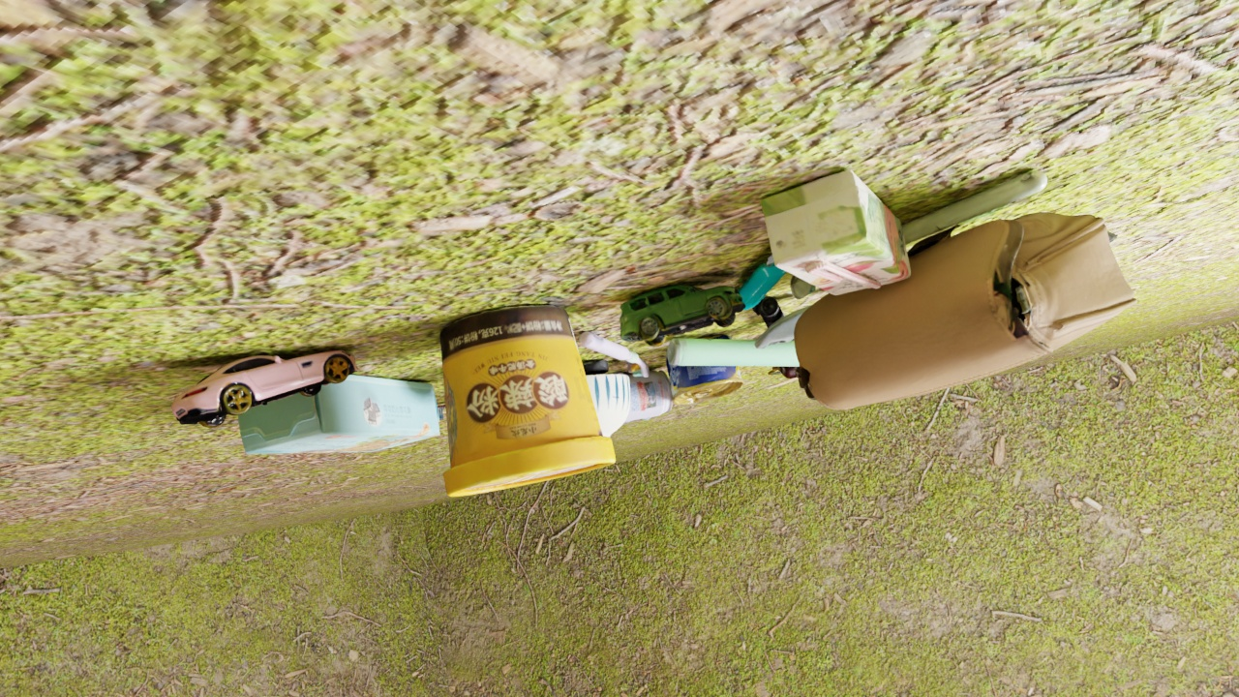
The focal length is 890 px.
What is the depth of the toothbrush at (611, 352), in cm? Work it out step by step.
Edges: (578, 335), (649, 370)
Actual span parallel to the image plane ≈ 7.2 cm
Apparent span = √((649 - 578)² + (370 - 335)²) = 79 px
Depth = focal length × actual span / apparent span = 890 × 7.2 / 79 = 81.1 cm
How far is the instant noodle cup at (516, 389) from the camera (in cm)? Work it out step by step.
Edges: (524, 305), (524, 485)
Actual span parallel to the image plane ≈ 12.6 cm
Apparent span = 485 - 305 = 180 px
Depth = focal length × actual span / apparent span = 890 × 12.6 / 180 = 62.3 cm
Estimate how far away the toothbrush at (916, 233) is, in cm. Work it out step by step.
Edges: (791, 288), (1045, 175)
Actual span parallel to the image plane ≈ 18.4 cm
Apparent span = √((1045 - 791)² + (288 - 175)²) = 278 px
Depth = focal length × actual span / apparent span = 890 × 18.4 / 278 = 58.9 cm
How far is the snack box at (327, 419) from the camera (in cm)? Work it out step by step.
Edges: (238, 418), (440, 414)
Actual span parallel to the image plane ≈ 16.8 cm
Apparent span = √((440 - 238)² + (418 - 414)²) = 202 px
Depth = focal length × actual span / apparent span = 890 × 16.8 / 202 = 74.0 cm
